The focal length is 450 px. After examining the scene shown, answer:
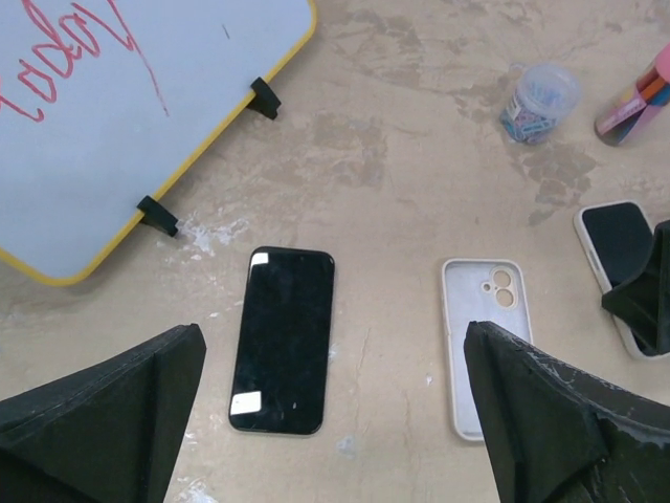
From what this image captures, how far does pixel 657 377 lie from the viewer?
0.379 meters

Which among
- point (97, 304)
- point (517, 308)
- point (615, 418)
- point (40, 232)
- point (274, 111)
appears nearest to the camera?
point (615, 418)

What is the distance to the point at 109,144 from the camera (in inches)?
13.46

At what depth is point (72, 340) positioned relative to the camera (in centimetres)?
35.4

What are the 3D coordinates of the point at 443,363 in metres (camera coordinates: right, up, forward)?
(0.091, -0.093, 0.369)

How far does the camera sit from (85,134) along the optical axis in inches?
12.98

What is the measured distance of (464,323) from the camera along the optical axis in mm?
383

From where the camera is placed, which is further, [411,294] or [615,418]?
[411,294]

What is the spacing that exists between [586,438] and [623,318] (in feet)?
1.165

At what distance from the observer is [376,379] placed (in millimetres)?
361

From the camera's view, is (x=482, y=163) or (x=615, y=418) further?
(x=482, y=163)

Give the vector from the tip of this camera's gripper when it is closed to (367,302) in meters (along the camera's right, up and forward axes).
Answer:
(0.028, -0.017, 0.235)

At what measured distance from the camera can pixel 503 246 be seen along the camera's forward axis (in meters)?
0.413

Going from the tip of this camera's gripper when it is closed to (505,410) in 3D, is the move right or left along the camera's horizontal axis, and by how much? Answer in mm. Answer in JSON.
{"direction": "right", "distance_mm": 42}

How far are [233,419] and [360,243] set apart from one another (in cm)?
17.7

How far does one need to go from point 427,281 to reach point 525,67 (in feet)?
0.945

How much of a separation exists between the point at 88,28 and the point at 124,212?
0.130m

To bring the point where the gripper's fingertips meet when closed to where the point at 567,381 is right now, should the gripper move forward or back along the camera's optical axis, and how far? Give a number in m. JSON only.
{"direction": "back", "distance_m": 0.060}

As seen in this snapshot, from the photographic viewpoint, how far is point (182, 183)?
1.344ft

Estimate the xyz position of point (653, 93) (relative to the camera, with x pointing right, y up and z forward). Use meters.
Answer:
(0.295, 0.146, 0.398)

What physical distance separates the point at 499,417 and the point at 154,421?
88mm

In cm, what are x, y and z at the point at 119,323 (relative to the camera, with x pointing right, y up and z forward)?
(-16.9, -5.7, 36.2)

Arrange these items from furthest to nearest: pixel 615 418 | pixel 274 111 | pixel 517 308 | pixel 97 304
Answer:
pixel 274 111
pixel 517 308
pixel 97 304
pixel 615 418

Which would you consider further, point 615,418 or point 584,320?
point 584,320

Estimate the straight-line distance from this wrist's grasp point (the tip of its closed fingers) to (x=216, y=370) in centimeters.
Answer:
23.5

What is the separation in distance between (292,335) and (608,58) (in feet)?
1.608

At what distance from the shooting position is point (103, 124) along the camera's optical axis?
33.6cm
